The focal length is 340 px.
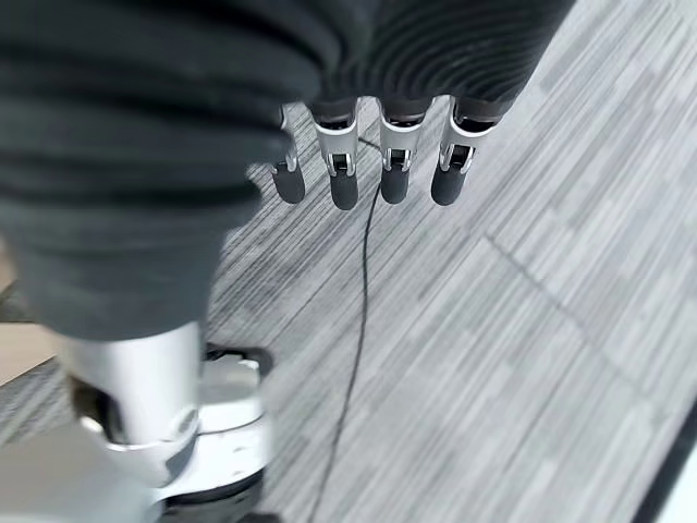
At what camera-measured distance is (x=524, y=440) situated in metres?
0.654

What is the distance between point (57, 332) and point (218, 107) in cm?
6.7

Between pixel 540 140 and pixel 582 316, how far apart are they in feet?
1.214

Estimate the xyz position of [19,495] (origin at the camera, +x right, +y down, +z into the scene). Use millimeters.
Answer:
(-175, 122, 189)

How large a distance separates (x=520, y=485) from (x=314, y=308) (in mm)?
514

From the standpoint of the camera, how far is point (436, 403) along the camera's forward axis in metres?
0.622

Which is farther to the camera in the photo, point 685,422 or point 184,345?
point 685,422

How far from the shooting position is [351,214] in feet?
2.023

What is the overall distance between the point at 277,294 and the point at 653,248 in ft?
2.709

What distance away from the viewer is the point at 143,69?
4.3 centimetres

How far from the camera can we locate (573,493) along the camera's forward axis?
67.2 centimetres

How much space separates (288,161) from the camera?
149mm

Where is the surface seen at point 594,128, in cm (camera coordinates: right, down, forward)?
(56.5, -32.2, 74.1)

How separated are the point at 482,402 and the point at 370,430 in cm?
22.1

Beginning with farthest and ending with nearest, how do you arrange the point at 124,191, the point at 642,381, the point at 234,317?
the point at 642,381 → the point at 234,317 → the point at 124,191

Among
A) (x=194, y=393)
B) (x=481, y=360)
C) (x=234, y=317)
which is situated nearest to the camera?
(x=194, y=393)

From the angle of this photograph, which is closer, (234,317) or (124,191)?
(124,191)

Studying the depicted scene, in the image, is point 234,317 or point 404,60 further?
point 234,317

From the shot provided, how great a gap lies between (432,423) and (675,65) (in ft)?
3.399

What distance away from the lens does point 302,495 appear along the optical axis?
56.2 centimetres

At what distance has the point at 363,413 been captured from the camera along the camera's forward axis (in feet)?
1.945

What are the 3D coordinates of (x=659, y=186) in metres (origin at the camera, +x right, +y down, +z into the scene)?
(0.740, -0.205, 0.771)

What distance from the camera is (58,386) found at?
0.496 metres
